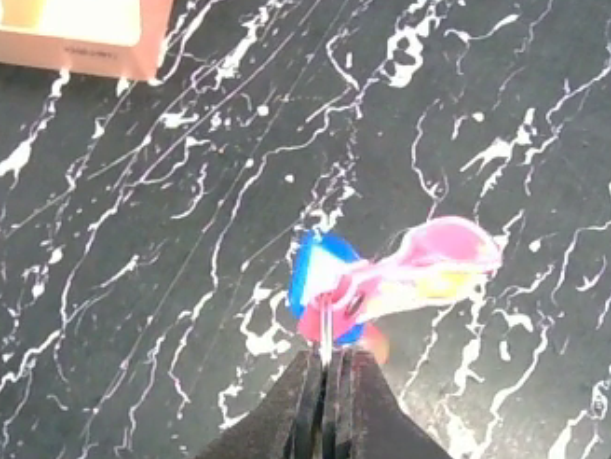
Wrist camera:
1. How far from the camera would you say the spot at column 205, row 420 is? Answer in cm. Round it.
41 cm
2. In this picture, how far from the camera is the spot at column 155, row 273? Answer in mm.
443 mm
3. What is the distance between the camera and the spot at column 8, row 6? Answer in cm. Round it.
46 cm
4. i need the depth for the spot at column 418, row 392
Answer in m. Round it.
0.41 m
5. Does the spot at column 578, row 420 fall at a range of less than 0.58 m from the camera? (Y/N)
Y
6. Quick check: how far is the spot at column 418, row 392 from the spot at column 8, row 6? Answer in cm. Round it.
33 cm
